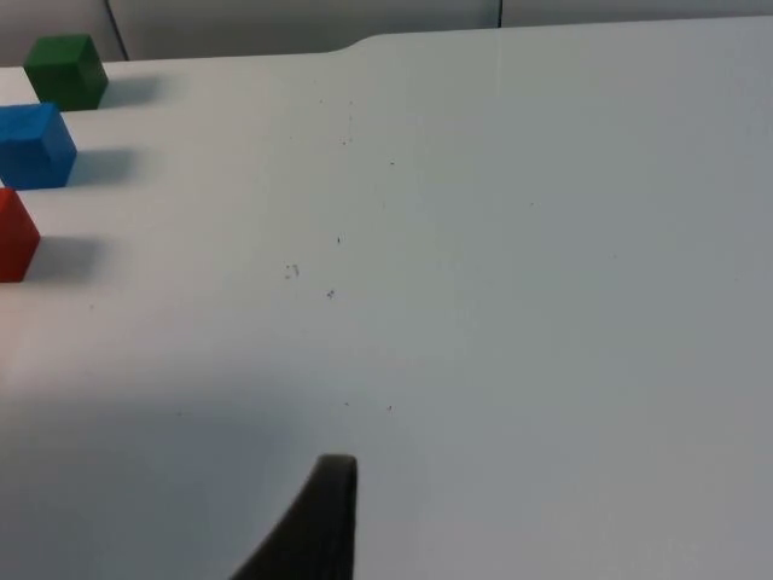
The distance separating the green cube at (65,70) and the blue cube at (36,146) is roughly 11 centimeters.
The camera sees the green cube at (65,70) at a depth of 66 centimeters.
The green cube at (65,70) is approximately 7 centimeters in width.
